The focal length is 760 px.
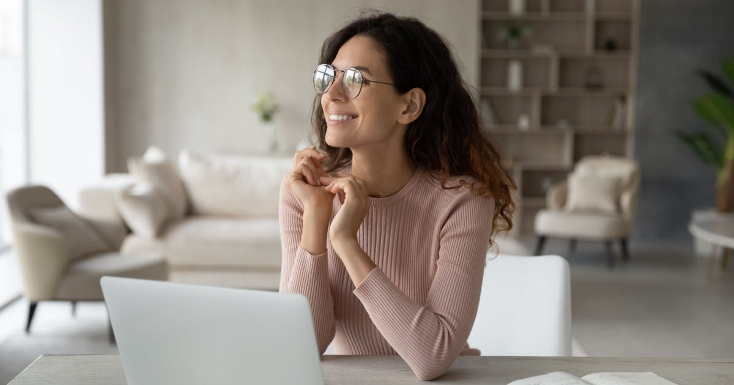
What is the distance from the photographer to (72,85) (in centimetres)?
607

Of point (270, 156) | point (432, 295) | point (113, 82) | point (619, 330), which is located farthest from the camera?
point (113, 82)

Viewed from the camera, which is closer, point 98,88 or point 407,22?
point 407,22

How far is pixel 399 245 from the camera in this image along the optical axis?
145 centimetres

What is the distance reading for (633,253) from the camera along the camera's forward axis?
6.51 m

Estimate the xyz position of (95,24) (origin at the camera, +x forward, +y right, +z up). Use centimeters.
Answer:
(615, -220, 136)

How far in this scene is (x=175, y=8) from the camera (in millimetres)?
6785

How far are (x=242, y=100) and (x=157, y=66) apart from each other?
2.65 feet

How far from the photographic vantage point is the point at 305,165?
1.42 m

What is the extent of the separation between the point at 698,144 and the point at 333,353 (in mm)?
5788

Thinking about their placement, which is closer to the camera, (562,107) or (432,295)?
(432,295)

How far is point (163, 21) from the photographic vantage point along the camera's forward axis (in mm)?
6781

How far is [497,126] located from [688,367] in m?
6.18

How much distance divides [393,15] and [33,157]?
17.3 feet

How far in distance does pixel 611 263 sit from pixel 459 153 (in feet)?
15.6

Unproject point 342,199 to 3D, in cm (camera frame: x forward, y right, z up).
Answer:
(144, -5, -1)

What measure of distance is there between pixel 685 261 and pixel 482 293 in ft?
16.9

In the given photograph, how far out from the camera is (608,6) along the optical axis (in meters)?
7.30

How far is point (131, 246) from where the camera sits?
4441mm

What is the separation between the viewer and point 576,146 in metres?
7.47

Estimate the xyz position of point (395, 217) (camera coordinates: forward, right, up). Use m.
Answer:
(1.46, 0.05, -0.05)

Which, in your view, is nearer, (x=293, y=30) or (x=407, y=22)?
(x=407, y=22)

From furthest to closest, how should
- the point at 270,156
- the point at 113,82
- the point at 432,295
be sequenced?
the point at 113,82 → the point at 270,156 → the point at 432,295
